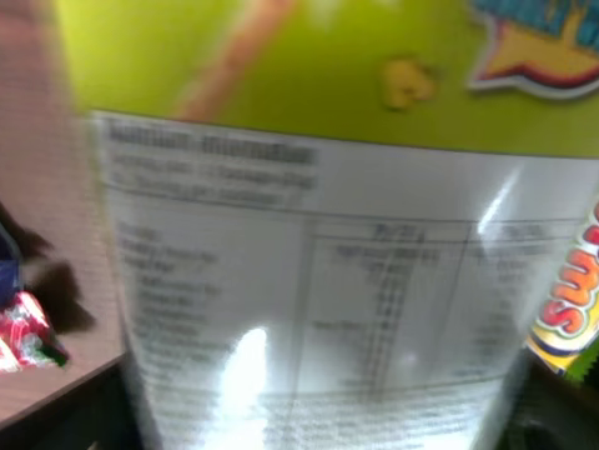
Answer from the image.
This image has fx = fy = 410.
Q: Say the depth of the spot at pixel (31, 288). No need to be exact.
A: 186 mm
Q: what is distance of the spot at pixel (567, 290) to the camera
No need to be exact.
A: 124 mm
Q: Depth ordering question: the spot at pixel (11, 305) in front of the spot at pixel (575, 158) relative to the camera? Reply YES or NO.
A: NO
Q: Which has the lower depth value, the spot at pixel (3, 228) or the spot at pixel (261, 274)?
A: the spot at pixel (261, 274)
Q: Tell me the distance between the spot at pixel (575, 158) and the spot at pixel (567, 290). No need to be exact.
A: 92 mm
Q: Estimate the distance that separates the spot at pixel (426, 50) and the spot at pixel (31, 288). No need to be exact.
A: 199 mm
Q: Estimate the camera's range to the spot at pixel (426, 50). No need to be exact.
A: 46 mm
